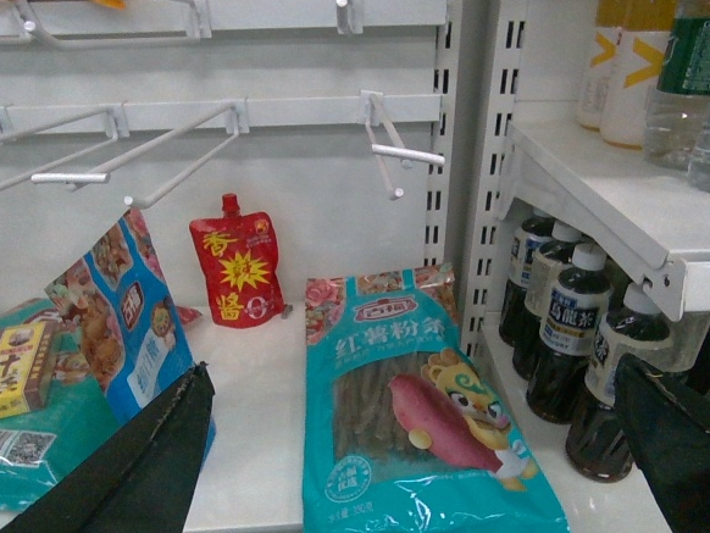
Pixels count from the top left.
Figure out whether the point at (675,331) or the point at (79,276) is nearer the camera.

The nearer one is the point at (79,276).

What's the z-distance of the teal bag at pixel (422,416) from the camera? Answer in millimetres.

Estimated at 437 mm.

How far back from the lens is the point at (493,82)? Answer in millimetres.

About 573 mm.

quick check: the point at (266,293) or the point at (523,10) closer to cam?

The nearer one is the point at (523,10).

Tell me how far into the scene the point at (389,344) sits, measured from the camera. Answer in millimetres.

Roughly 531 mm.

